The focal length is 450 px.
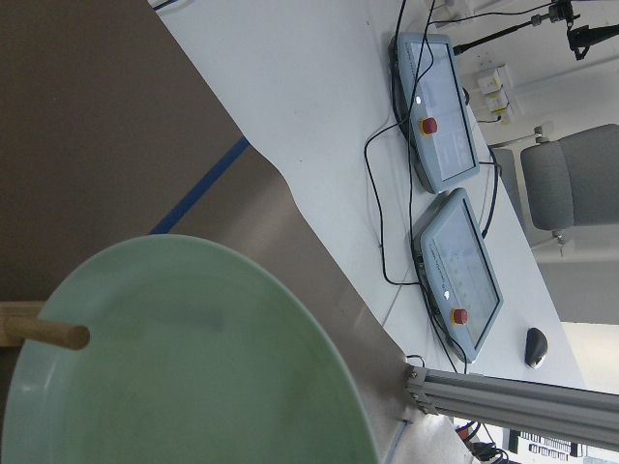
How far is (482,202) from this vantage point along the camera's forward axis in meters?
1.055

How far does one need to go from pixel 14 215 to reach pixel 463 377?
490mm

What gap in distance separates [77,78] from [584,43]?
3.416ft

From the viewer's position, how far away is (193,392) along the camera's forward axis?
19.4 cm

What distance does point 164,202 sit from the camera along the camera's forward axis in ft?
1.189

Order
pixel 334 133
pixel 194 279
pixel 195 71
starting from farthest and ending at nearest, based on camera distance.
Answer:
pixel 334 133 → pixel 195 71 → pixel 194 279

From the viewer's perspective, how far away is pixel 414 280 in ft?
2.688

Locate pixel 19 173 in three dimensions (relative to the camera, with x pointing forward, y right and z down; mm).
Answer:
(291, -189, -39)

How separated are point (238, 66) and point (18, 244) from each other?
1.178 feet

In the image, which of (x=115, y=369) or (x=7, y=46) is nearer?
(x=115, y=369)

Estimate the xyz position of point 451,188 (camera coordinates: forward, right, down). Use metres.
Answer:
(0.940, 0.297, -0.094)

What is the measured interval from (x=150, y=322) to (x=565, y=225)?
2335 millimetres

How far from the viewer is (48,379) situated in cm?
21.2

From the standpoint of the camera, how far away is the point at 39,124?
0.302m

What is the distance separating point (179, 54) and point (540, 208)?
85.29 inches

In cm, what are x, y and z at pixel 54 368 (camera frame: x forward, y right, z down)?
(21.3, -12.1, 6.4)

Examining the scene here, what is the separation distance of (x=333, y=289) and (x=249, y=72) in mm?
296

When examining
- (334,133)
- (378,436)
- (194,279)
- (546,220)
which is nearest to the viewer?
(194,279)

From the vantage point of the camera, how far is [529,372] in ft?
3.960

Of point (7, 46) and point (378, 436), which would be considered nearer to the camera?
point (7, 46)

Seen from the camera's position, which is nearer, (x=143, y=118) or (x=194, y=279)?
(x=194, y=279)

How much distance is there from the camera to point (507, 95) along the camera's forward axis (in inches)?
90.78

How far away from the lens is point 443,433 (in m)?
0.640
